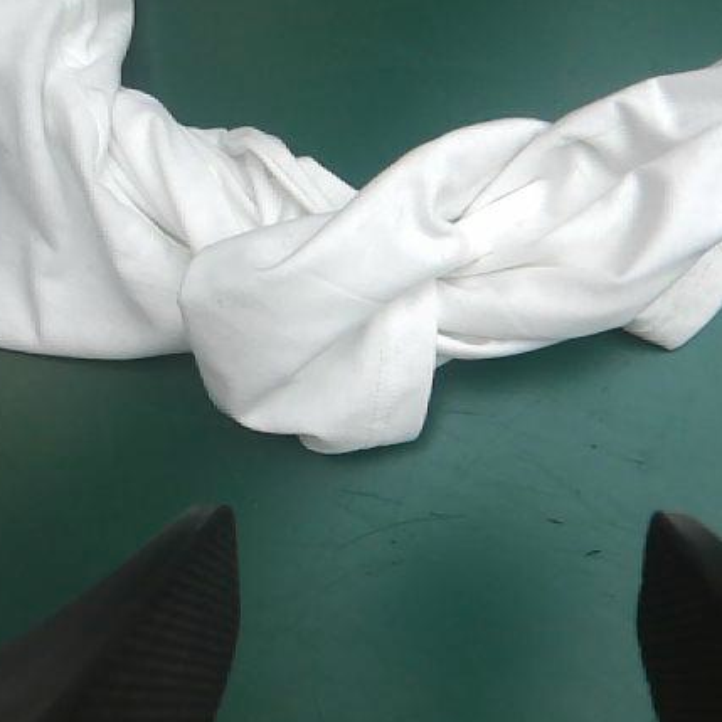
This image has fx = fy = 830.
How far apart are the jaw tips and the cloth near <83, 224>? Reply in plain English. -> Distance from the claw tips to the cloth near <83, 224> is estimated at 29.9 centimetres.
